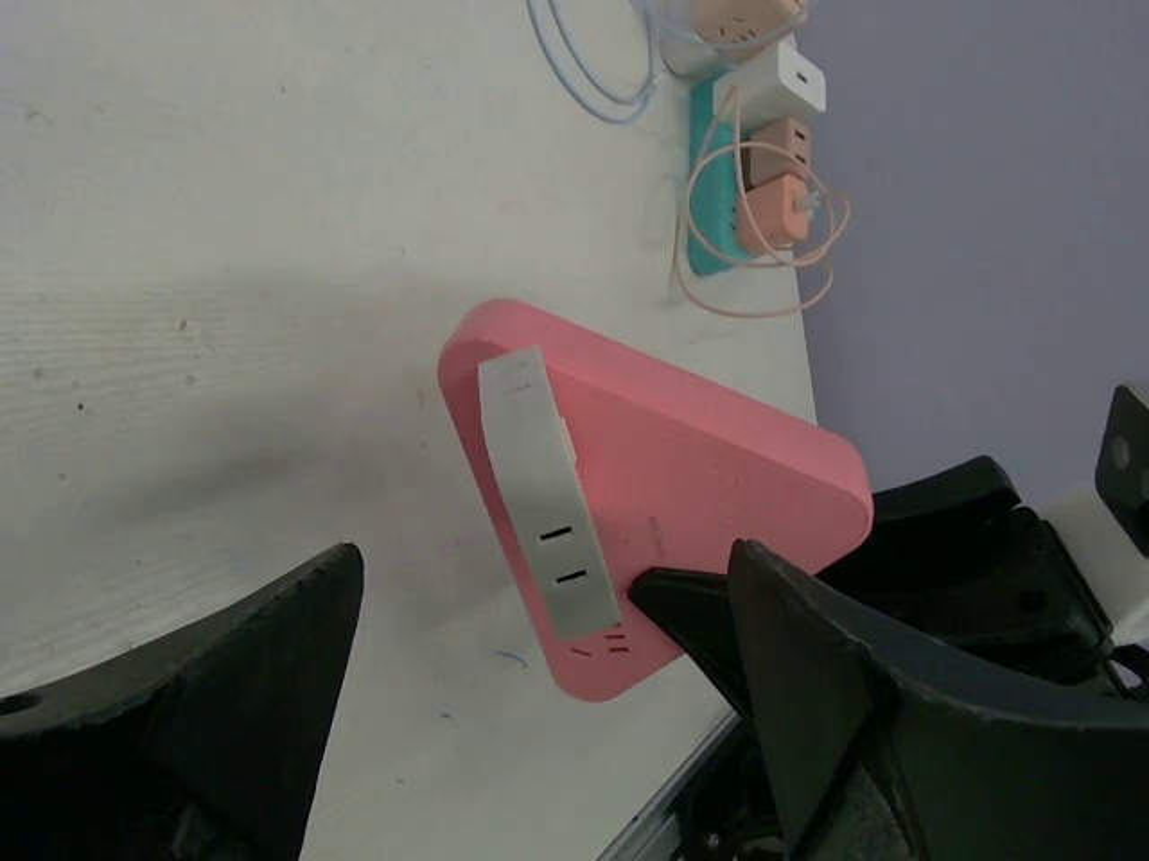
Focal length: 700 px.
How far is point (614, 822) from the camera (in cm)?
39.7
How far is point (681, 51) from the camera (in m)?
0.484
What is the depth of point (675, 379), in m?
0.203
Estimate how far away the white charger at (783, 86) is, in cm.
47.7
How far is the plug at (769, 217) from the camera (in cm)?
46.0
